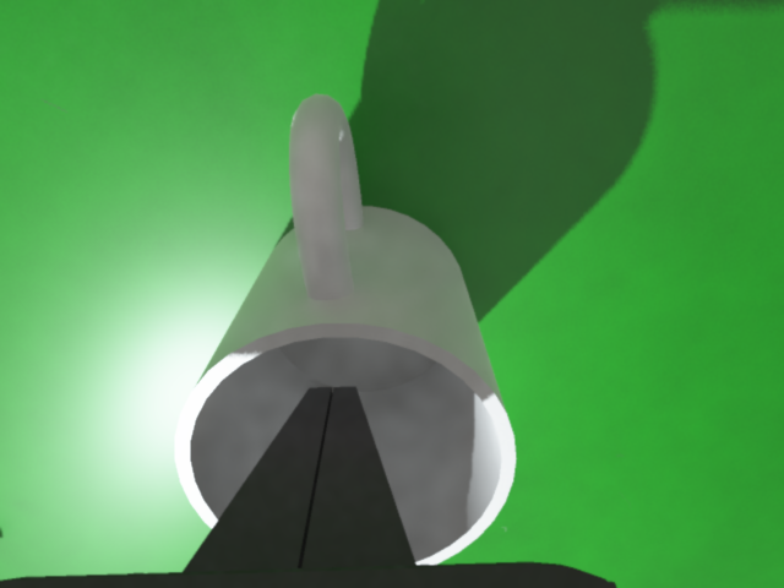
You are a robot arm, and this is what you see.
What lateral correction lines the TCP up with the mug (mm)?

16 millimeters right to line up with the mug.

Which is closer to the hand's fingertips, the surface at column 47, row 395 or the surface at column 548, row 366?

The surface at column 548, row 366 is nearer.

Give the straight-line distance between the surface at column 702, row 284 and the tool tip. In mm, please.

Approximately 134 millimeters.

